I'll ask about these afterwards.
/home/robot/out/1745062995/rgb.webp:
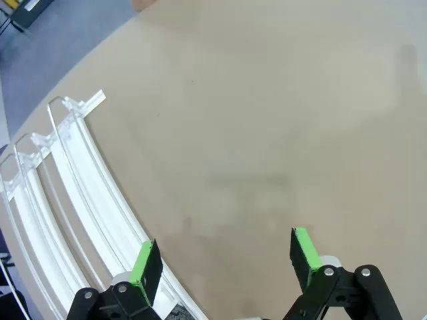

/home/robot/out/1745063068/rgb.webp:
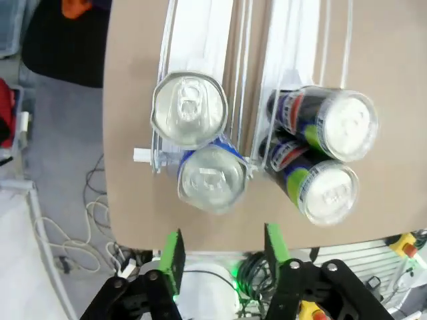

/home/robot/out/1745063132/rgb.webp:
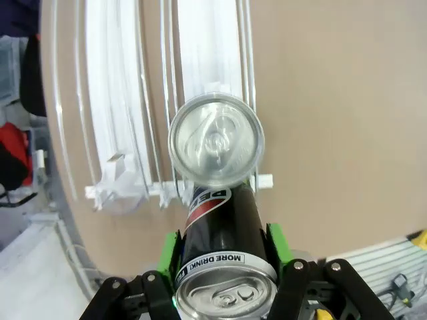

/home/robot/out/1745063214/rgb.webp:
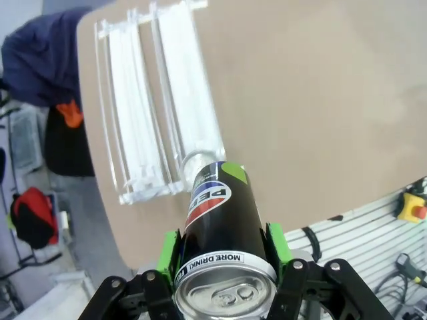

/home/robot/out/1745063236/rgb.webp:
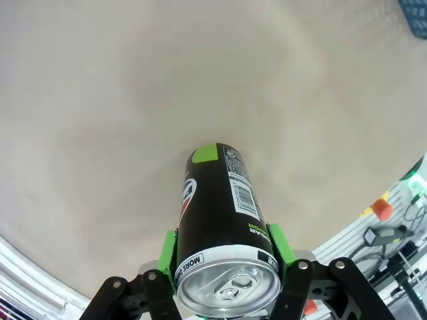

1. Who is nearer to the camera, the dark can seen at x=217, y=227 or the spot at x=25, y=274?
The dark can seen at x=217, y=227.
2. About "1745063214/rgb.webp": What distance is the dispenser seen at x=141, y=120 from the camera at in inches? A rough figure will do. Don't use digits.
Seventeen inches.
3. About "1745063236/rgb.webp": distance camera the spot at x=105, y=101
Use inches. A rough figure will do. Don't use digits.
Eight inches.
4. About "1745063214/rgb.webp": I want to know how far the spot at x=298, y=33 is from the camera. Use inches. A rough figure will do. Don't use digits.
Seventeen inches.
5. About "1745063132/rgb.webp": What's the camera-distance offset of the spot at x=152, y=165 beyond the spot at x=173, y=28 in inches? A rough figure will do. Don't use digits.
Two inches.
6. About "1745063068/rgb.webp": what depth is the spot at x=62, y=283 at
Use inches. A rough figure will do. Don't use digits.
Fifty-seven inches.
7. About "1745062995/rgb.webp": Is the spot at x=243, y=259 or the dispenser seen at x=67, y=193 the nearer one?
The spot at x=243, y=259.
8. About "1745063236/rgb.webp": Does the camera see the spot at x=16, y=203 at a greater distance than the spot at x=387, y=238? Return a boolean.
False
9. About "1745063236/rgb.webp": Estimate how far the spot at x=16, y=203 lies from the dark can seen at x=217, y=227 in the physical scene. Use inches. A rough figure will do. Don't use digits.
Eleven inches.
